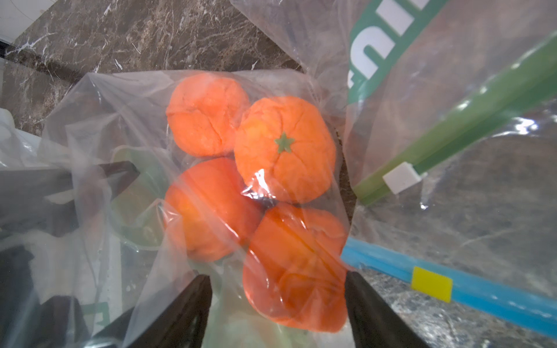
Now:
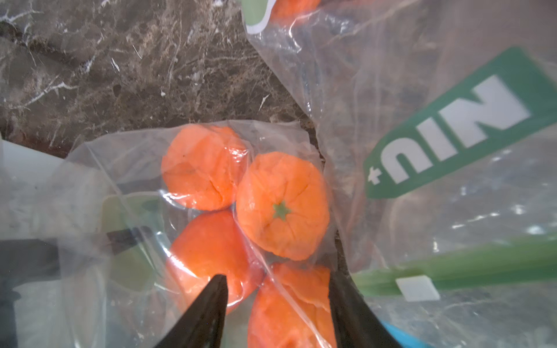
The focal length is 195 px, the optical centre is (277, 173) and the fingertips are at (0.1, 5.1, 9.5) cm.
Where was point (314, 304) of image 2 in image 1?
[315, 228]
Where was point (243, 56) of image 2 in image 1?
[231, 29]
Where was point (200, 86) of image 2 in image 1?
[193, 67]
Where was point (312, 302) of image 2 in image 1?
[313, 227]
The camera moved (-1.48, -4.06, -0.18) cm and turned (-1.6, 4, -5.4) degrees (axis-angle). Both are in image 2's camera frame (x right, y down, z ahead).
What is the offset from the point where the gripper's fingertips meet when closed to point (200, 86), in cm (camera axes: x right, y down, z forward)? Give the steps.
Same point in image 1: (193, 67)
Lens distortion: small
Corrected for the turn = (193, 67) rotated by (1.6, -4, 5.4) degrees = (186, 48)
Disparity in y = 48 - 86 = -38 px
Pixels from centre = 48 - 173 = -125 px
Depth = (focal length · move down - pixels from centre · move ahead) / disparity = (195 · (-4.06) - (-125) · (-0.18)) / (-38) = (-791.7 - 22.5) / (-38) = -814.2 / (-38) = 21.4 cm
Right of the camera ≈ -8.5 cm
Down from the camera ≈ -8.8 cm
From the fingertips = (right, down, depth) - fingertips = (-8.5, -8.8, 21.4) - (0.1, 5.1, 9.5) = (-8.6, -13.9, 11.9) cm
Between the fingers? no
